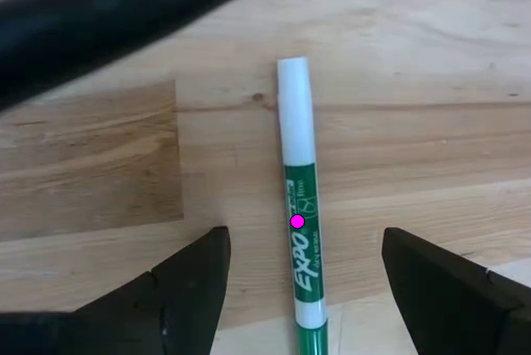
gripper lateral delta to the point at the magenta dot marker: Left 0.5 cm
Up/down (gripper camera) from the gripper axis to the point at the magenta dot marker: Up
